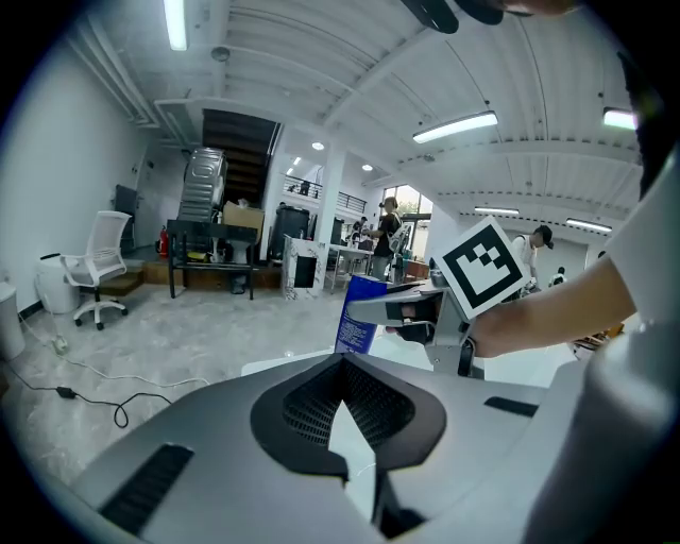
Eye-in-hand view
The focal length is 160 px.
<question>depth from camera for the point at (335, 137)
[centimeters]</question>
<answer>229 cm</answer>
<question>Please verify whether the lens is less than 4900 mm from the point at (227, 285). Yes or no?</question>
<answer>yes</answer>
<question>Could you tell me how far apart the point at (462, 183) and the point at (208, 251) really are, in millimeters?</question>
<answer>5451 mm</answer>
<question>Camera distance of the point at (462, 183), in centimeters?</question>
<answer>307 cm</answer>
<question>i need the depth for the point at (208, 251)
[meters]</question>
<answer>2.02 m</answer>
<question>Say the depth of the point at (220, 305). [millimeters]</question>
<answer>1506 mm</answer>
